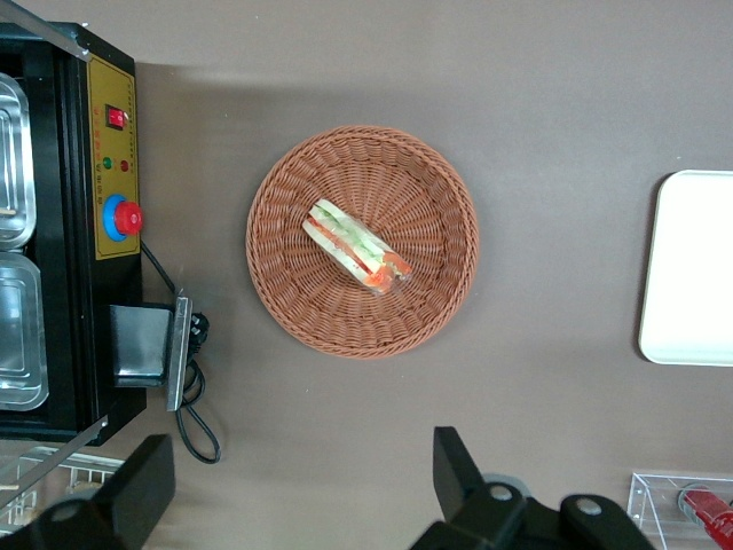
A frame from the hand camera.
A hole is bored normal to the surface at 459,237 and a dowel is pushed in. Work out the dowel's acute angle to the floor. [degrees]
29 deg
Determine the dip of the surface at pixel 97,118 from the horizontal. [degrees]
89 deg
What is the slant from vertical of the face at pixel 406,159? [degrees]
28 deg
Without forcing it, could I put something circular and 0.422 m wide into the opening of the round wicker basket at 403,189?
no
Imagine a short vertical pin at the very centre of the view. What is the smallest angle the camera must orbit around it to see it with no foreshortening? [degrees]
82 deg
